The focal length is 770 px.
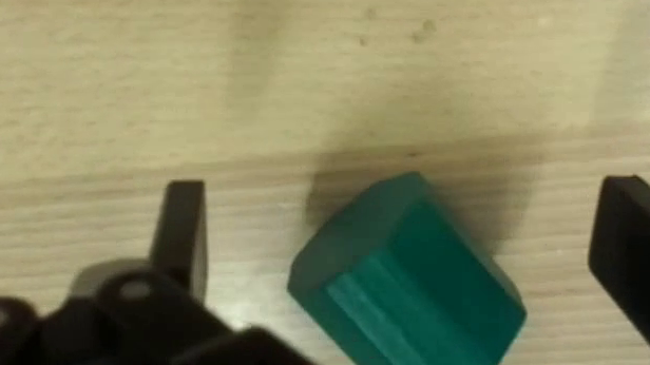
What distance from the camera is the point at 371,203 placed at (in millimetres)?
179

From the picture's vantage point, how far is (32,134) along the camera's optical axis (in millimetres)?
189

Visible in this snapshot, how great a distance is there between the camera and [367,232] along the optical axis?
6.52 inches

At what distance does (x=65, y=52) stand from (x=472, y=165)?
0.101 meters

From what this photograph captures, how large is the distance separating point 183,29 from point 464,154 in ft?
0.239

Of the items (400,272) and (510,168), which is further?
(510,168)

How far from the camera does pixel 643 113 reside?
0.184 meters

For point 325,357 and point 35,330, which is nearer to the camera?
point 35,330

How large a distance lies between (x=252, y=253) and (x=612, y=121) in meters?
0.093

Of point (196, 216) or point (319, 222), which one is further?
point (319, 222)

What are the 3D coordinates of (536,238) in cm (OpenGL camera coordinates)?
(5.2, -1.4, -19.5)

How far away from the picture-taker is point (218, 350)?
0.093 m

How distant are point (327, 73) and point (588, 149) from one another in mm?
64

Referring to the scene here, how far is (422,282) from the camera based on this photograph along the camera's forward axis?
159 millimetres

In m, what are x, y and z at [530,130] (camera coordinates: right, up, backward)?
(0.048, 0.012, -0.185)

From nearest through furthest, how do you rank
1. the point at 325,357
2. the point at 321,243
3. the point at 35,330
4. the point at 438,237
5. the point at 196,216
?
1. the point at 35,330
2. the point at 196,216
3. the point at 438,237
4. the point at 321,243
5. the point at 325,357

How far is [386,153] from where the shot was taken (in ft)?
0.617

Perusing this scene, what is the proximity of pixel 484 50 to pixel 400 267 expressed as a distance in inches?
2.21

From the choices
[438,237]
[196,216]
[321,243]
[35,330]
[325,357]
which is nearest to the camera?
[35,330]

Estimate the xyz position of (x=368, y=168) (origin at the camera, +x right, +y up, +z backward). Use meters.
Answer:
(0.011, 0.003, -0.189)

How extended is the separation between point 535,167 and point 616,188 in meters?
0.028

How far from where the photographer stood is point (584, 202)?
192mm

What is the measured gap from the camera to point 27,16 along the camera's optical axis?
0.584 ft
